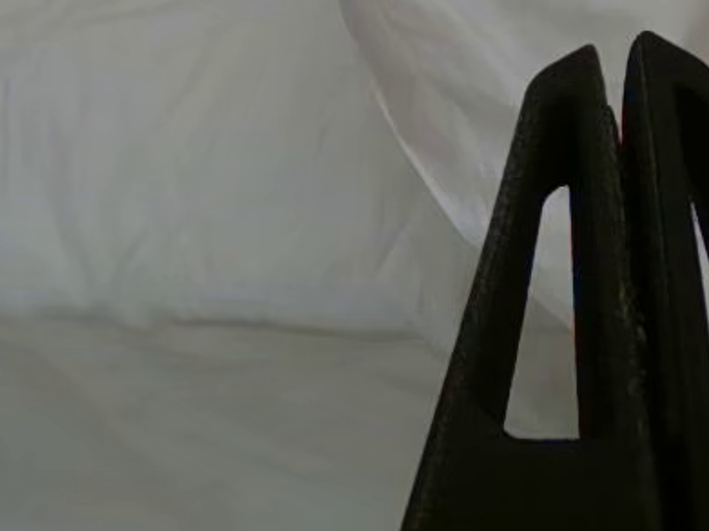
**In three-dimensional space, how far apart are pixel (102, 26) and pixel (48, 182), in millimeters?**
My estimate is 83 millimeters.

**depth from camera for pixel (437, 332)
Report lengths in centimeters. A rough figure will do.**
Maybe 45 centimeters.

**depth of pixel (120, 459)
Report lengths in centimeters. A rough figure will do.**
56 centimeters, roughly.

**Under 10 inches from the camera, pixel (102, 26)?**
nope

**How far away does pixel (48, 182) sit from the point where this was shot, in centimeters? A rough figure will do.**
50 centimeters or so.

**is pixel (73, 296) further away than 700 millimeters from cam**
nope

